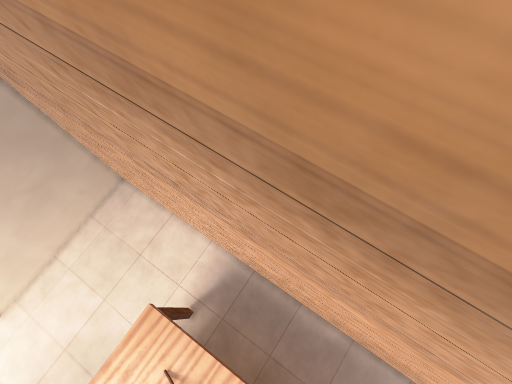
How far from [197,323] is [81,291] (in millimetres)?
1042

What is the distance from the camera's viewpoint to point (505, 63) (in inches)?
4.51

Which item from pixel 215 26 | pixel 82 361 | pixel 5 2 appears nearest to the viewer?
pixel 215 26

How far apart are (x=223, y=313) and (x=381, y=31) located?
248.8 centimetres

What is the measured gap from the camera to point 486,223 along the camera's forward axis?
200 mm

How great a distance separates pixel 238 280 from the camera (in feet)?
8.06

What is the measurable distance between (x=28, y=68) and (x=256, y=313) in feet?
6.90

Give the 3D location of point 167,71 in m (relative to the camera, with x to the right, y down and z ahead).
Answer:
(-0.089, -0.121, 0.301)

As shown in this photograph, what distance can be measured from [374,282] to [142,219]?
8.322 feet

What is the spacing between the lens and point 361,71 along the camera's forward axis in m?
0.16

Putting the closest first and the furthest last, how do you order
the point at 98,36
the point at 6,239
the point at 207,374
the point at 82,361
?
the point at 98,36 → the point at 207,374 → the point at 6,239 → the point at 82,361

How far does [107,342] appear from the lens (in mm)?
2365

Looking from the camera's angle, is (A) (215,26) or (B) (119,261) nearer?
(A) (215,26)

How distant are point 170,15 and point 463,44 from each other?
0.622 ft

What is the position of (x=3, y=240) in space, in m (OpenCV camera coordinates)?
(-1.819, 0.349, 2.160)

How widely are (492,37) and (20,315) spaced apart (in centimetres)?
332.5

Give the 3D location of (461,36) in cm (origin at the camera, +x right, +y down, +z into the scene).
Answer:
(7.9, -6.0, 11.6)

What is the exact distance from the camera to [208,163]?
0.51 metres

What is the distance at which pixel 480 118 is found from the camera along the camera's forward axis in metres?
0.14

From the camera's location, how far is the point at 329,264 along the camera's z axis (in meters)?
0.59

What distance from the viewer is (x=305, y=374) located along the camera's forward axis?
7.152ft

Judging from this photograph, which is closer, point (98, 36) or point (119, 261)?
point (98, 36)

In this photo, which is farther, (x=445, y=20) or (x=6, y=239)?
(x=6, y=239)
